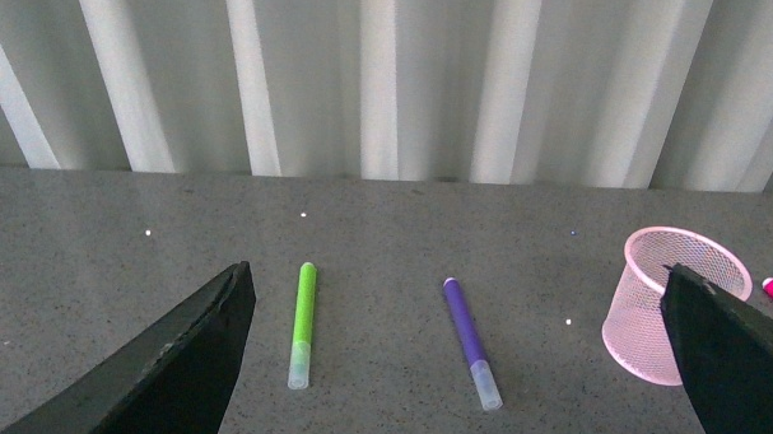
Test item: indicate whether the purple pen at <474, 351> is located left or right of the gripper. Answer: That's right.
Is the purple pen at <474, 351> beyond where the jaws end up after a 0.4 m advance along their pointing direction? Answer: No.
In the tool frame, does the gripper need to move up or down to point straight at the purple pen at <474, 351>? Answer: You'd move down.
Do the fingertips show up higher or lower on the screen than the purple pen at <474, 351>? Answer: In the picture, the fingertips appear higher than the purple pen at <474, 351>.
